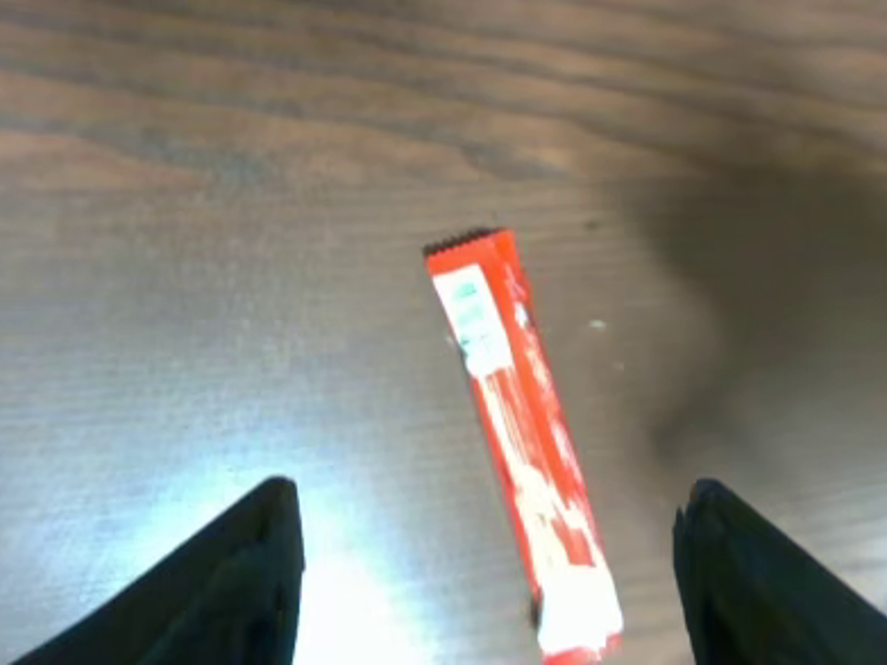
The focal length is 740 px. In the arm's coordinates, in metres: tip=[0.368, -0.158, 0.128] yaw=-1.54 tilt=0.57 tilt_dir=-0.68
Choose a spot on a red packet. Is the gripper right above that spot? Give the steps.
Red packet: pixel (475, 271)
Spot straight below the gripper: (299, 348)
Offset right in the picture ≈ 0.058 m
Offset up in the picture ≈ 0.023 m
Picture right, in the arm's axes = (cos(yaw), sin(yaw)) = (cos(-1.54), sin(-1.54)) = (0.031, -1.000)
Picture up, in the arm's axes = (-sin(yaw), cos(yaw)) = (1.000, 0.031)
Move = offset right · picture right + offset up · picture up = 0.058 · (0.031, -1.000) + 0.023 · (1.000, 0.031) = (0.025, -0.057) m
Target = tip + move = (0.368, -0.158) + (0.025, -0.057) = (0.393, -0.215) m
Distance to move = √(0.025² + (-0.057)²) = 0.062 m
Lined up (within 0.02 m)? 0.062 ≥ 0.02, so no
